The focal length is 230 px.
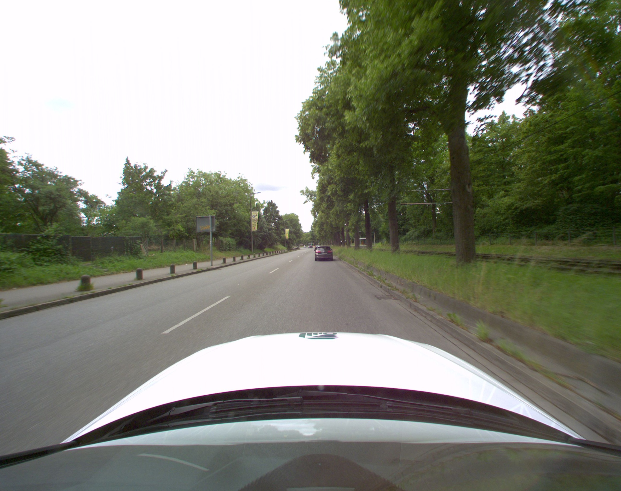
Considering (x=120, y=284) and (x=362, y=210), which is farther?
(x=362, y=210)

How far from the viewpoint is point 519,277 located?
4996mm

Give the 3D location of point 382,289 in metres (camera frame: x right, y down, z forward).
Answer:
(2.27, 1.51, 7.77)

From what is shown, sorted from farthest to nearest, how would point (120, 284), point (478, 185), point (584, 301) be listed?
1. point (478, 185)
2. point (120, 284)
3. point (584, 301)

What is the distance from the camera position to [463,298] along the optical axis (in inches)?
182

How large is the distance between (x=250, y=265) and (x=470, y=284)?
16499mm

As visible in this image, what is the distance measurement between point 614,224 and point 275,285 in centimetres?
2196

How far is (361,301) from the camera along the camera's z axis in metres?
6.28

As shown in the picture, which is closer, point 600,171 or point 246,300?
point 246,300

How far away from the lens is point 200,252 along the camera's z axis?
1029 inches

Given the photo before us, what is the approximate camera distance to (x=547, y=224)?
19.7m

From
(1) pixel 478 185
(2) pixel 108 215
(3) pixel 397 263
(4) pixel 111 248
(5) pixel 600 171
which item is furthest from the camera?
(1) pixel 478 185

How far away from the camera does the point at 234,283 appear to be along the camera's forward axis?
9.35 meters

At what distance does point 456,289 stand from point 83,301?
35.0 feet

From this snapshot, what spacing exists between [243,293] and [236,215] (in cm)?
3371

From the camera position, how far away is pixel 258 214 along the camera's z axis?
46.1 metres

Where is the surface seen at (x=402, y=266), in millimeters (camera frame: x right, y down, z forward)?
(3095, 772, 8203)

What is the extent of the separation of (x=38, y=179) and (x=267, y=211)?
168ft

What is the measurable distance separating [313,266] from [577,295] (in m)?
14.0

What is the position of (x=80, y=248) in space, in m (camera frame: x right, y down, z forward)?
(-13.24, 0.27, 13.15)

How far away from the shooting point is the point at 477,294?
14.4 ft

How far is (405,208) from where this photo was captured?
55161 mm

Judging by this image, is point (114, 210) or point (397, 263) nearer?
point (397, 263)
